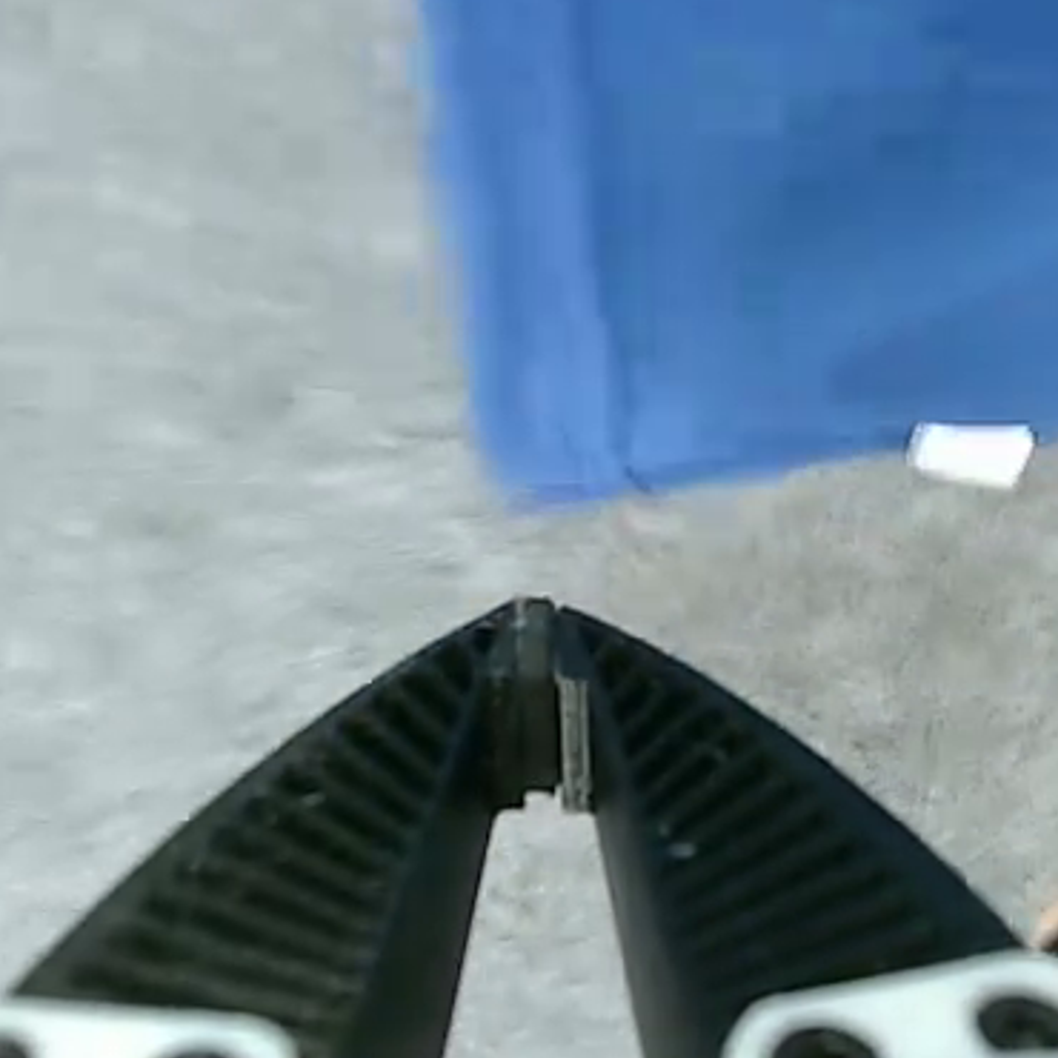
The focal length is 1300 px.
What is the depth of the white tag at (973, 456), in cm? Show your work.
Physical size ≈ 1.8 cm
Endpoints: (905, 456), (1030, 456)
Apparent size = 1030 - 905 = 125 px
Distance = focal length × physical size / apparent size = 1300 × 1.8 / 125 = 18.7 cm
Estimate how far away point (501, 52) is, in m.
0.151
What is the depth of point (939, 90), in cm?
15.7
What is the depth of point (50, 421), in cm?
17.2
